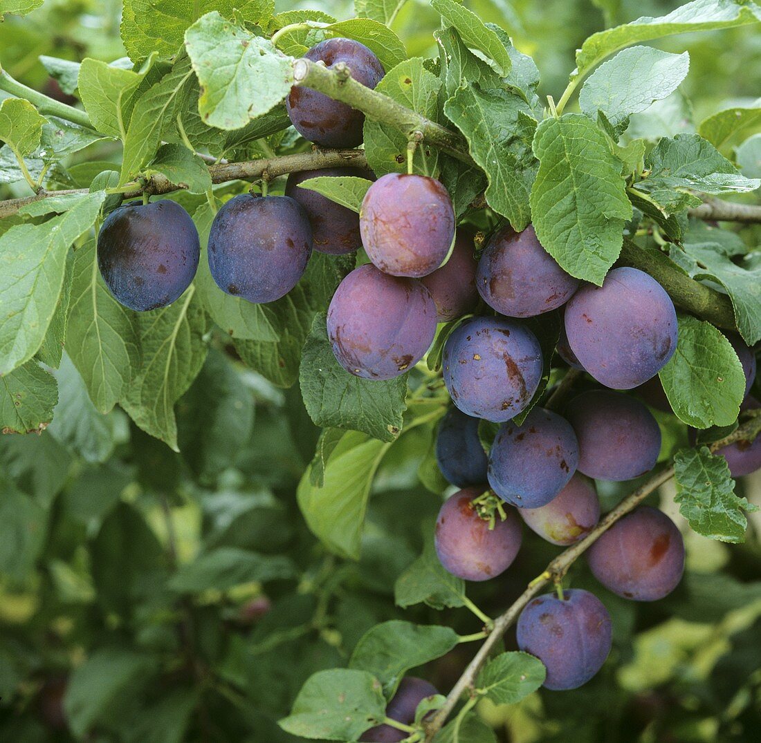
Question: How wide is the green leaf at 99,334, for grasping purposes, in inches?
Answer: 1.2in

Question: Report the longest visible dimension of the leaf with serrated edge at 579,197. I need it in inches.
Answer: 2.4in

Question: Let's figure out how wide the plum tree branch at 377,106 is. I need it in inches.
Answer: 0.4in

